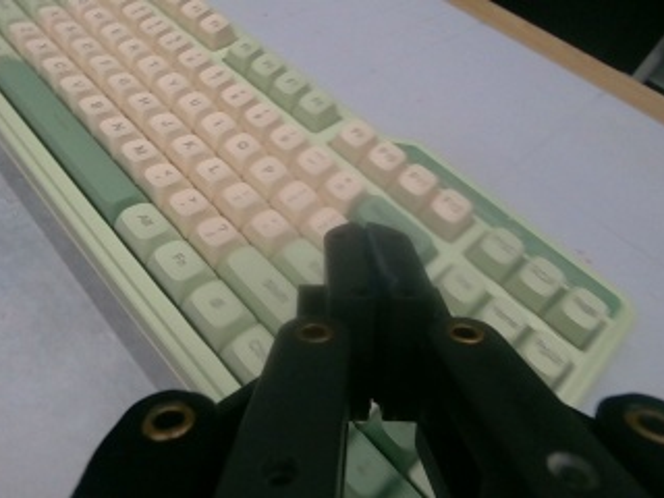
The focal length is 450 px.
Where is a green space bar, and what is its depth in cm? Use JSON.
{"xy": [113, 194], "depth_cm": 18.1}
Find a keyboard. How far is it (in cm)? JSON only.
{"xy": [198, 160], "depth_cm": 19.9}
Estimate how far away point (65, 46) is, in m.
0.237
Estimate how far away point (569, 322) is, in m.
0.169
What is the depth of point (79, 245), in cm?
18.5
